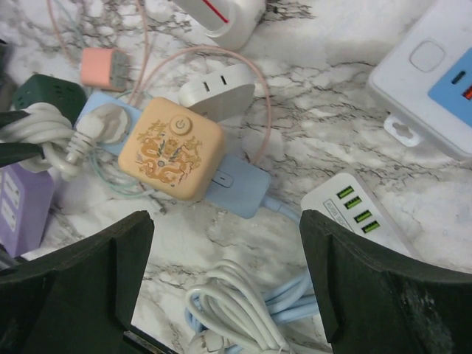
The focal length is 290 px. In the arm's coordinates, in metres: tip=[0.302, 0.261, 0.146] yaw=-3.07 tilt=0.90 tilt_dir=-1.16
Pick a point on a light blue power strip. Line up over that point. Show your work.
Light blue power strip: at (99, 99)
Going straight down, the gripper lands at: (285, 193)
Gap right in the picture ≈ -0.143 m
Gap up in the picture ≈ 0.085 m
Picture right, in the arm's axes = (cos(yaw), sin(yaw)) = (cos(-3.07), sin(-3.07)) = (-0.997, -0.072)
Picture up, in the arm's axes = (-sin(yaw), cos(yaw)) = (0.072, -0.997)
Move = gap right × picture right + gap up × picture up = -0.143 × (-0.997, -0.072) + 0.085 × (0.072, -0.997) = (0.149, -0.074) m
Goal = tip + move = (0.302, 0.261) + (0.149, -0.074) = (0.451, 0.187) m
Distance to move = √(0.149² + (-0.074)²) = 0.166 m
Lined up before moving (within 0.02 m)? 0.166 ≥ 0.02, so no
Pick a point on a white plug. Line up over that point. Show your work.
White plug: at (228, 21)
Going straight down, the gripper lands at: (285, 193)
Gap right in the picture ≈ -0.031 m
Gap up in the picture ≈ 0.141 m
Picture right, in the arm's axes = (cos(yaw), sin(yaw)) = (cos(-3.07), sin(-3.07)) = (-0.997, -0.072)
Picture up, in the arm's axes = (-sin(yaw), cos(yaw)) = (0.072, -0.997)
Move = gap right × picture right + gap up × picture up = -0.031 × (-0.997, -0.072) + 0.141 × (0.072, -0.997) = (0.041, -0.138) m
Goal = tip + move = (0.302, 0.261) + (0.041, -0.138) = (0.343, 0.123) m
Distance to move = √(0.041² + (-0.138)²) = 0.144 m
Lined up before moving (within 0.02 m)? 0.144 ≥ 0.02, so no
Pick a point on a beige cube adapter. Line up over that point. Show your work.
Beige cube adapter: at (172, 151)
Going straight down, the gripper lands at: (285, 193)
Gap right in the picture ≈ -0.048 m
Gap up in the picture ≈ 0.036 m
Picture right, in the arm's axes = (cos(yaw), sin(yaw)) = (cos(-3.07), sin(-3.07)) = (-0.997, -0.072)
Picture up, in the arm's axes = (-sin(yaw), cos(yaw)) = (0.072, -0.997)
Move = gap right × picture right + gap up × picture up = -0.048 × (-0.997, -0.072) + 0.036 × (0.072, -0.997) = (0.050, -0.032) m
Goal = tip + move = (0.302, 0.261) + (0.050, -0.032) = (0.352, 0.229) m
Distance to move = √(0.050² + (-0.032)²) = 0.059 m
Lined up before moving (within 0.02 m)? 0.059 ≥ 0.02, so no
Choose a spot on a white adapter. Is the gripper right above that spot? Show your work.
White adapter: at (222, 95)
Going straight down, the gripper lands at: (285, 193)
Gap right in the picture ≈ -0.023 m
Gap up in the picture ≈ 0.075 m
Picture right, in the arm's axes = (cos(yaw), sin(yaw)) = (cos(-3.07), sin(-3.07)) = (-0.997, -0.072)
Picture up, in the arm's axes = (-sin(yaw), cos(yaw)) = (0.072, -0.997)
Move = gap right × picture right + gap up × picture up = -0.023 × (-0.997, -0.072) + 0.075 × (0.072, -0.997) = (0.028, -0.073) m
Goal = tip + move = (0.302, 0.261) + (0.028, -0.073) = (0.330, 0.188) m
Distance to move = √(0.028² + (-0.073)²) = 0.078 m
Lined up (within 0.02 m)? 0.078 ≥ 0.02, so no
